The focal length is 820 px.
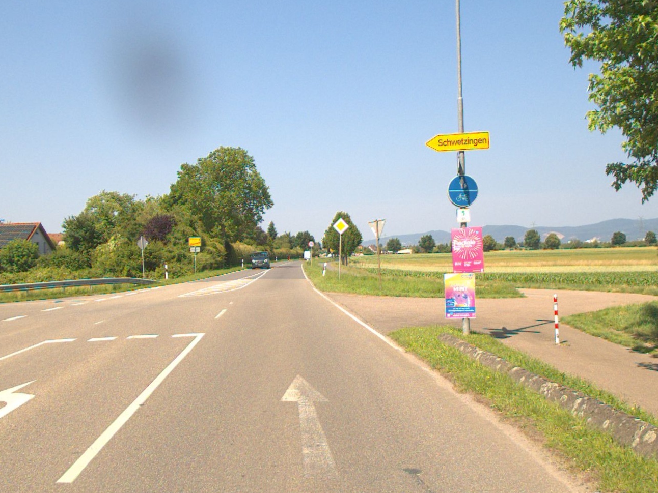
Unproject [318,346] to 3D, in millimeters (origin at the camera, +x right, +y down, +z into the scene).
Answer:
(-175, 1547, 13378)

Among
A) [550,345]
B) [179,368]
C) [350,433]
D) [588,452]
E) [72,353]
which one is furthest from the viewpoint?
[550,345]

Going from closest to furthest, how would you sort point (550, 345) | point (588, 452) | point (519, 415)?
point (588, 452), point (519, 415), point (550, 345)

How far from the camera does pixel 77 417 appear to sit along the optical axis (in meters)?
7.60

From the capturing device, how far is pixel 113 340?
15047mm

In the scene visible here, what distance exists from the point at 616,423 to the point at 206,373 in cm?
538

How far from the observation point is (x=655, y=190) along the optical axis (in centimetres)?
1507

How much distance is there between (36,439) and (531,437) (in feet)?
13.4

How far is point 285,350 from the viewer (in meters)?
12.8

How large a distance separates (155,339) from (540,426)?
933 cm

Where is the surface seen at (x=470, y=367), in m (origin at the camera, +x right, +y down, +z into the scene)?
(1.75, 1.42, 10.21)

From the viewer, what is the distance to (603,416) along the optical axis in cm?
707

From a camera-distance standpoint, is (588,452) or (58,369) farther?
(58,369)

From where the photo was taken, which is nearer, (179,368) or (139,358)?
(179,368)

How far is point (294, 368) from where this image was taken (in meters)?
10.9

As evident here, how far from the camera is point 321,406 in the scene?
27.0 feet

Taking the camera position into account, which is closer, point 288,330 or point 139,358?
point 139,358

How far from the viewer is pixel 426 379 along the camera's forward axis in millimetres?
9818

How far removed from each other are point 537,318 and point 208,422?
48.7 ft

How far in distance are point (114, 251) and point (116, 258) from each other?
151 cm

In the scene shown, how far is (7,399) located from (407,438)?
4.63 m

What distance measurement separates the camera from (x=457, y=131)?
53.4 ft

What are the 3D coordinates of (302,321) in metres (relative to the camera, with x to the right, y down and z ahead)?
(-0.59, 1.59, 18.37)
